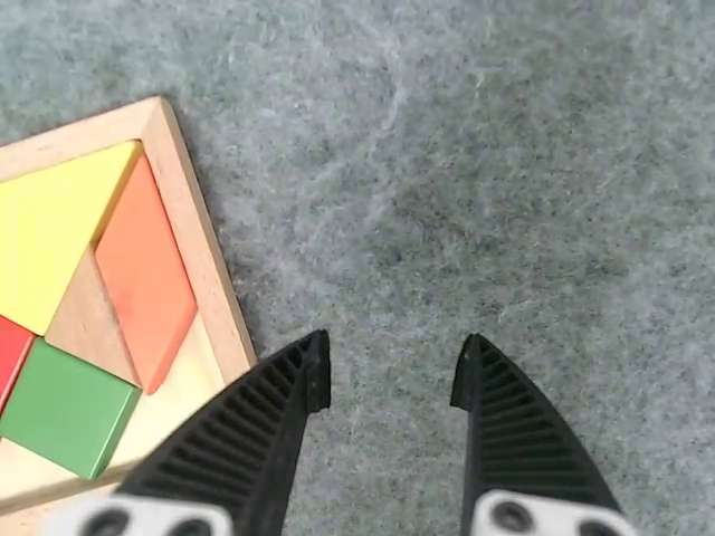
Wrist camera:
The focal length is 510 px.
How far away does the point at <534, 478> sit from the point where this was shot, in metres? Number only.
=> 0.087
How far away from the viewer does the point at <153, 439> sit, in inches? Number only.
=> 7.0
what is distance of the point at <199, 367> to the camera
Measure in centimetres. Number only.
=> 17.4
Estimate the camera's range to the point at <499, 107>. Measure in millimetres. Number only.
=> 164
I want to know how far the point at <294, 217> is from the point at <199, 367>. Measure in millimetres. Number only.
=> 61
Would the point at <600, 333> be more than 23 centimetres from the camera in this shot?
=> No.
